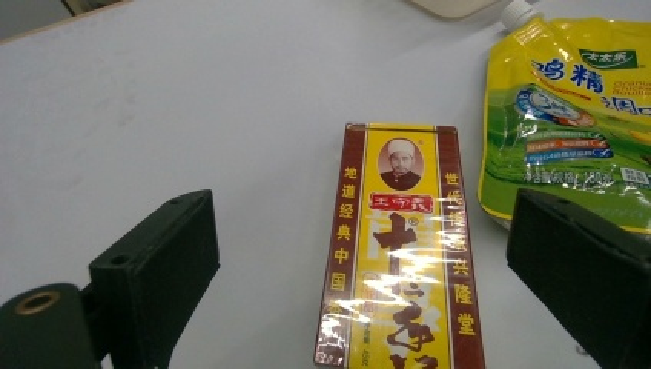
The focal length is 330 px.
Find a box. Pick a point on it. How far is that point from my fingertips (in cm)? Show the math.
Where the fingertips would meet: at (354, 206), depth ≈ 11.4 cm
Box: at (398, 317), depth ≈ 12.2 cm
Forward = object depth - fingertip depth = 12.2 - 11.4 = 0.8 cm
Right of the fingertips ≈ 1.7 cm
Down from the fingertips ≈ 4.1 cm
Straight-line distance = sqrt(forward^2 + right^2 + down^2) = sqrt(0.8^2 + 1.7^2 + 4.1^2) = 4.5 cm
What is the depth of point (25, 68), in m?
0.281
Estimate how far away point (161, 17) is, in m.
0.314
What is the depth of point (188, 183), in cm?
19.5
